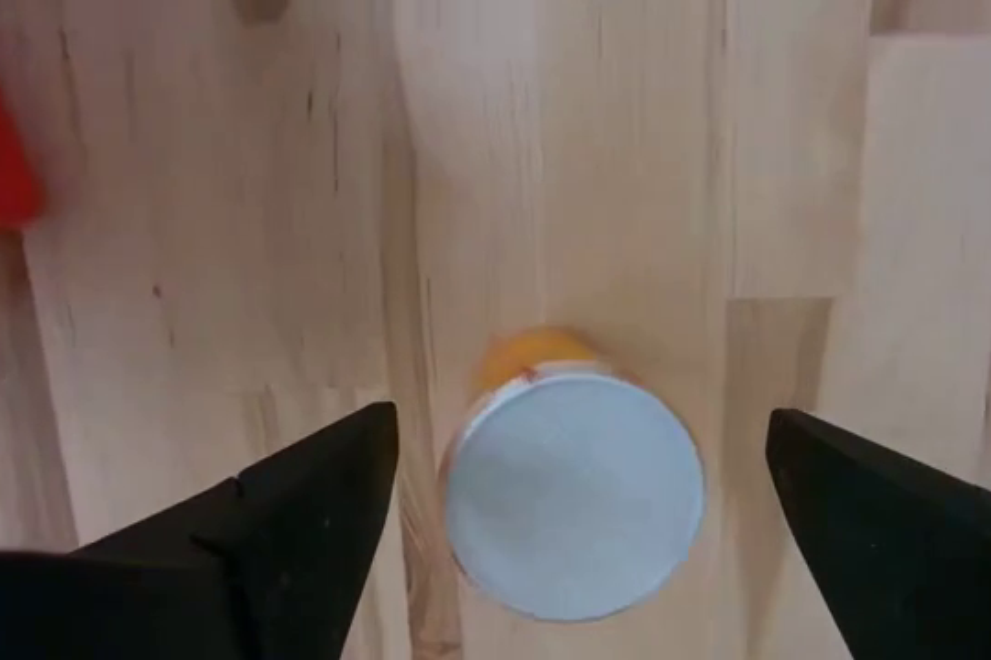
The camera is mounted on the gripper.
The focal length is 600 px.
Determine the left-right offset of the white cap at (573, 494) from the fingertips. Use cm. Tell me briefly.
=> From here, 0.4 cm to the left.
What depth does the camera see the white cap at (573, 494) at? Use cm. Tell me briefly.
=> It's roughly 10.2 cm from the lens.
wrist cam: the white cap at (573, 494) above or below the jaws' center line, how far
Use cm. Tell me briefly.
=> 0.5 cm down relative to the gripper axis.
